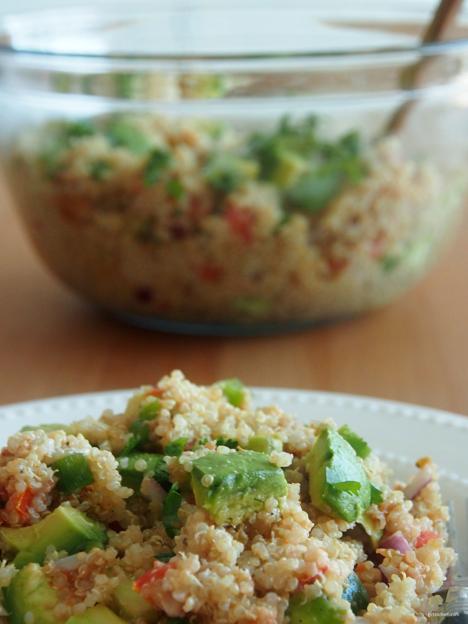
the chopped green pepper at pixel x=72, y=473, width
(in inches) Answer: around 0.4 inches
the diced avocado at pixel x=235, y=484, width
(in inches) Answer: around 0.6 inches
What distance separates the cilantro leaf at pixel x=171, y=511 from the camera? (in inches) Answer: around 10.6 inches
